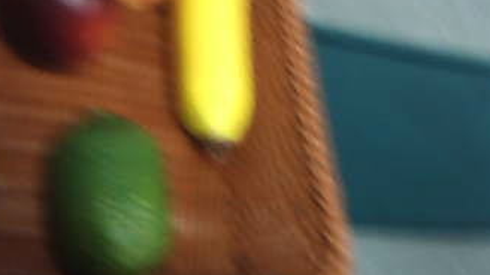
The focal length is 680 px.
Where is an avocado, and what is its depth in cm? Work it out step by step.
Position in the image: (108, 201)
Edges: (48, 200), (168, 200)
Size in pixels = 168 - 48 = 120 px
True size ≈ 5.0 cm
Distance = focal length × true size / size in pixels = 680 × 5.0 / 120 = 28.3 cm
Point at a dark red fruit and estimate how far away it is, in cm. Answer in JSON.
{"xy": [56, 9], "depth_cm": 32.3}
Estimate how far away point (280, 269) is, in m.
0.32
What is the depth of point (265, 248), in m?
0.34
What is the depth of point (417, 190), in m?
0.45
